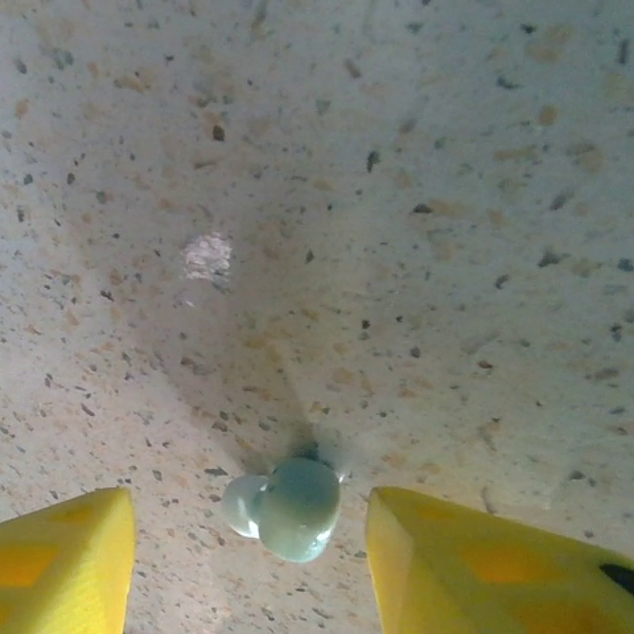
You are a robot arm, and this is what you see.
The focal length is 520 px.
Are my fingertips within 20 mm of the pale-green loose earbud @ (292, 507)?
yes
